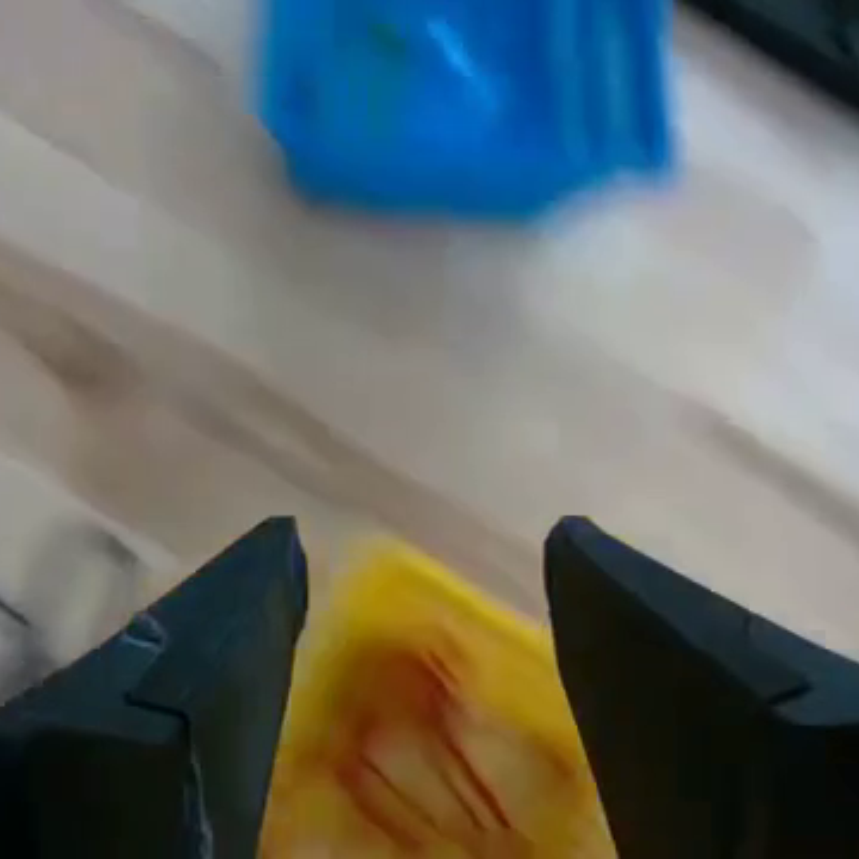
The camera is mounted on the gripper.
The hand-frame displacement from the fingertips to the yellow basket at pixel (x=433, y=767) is 0.8 cm right, 11.0 cm down and 7.2 cm forward.
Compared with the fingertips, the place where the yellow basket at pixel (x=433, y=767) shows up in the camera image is lower.
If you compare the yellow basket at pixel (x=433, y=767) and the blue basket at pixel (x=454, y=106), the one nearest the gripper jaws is the yellow basket.
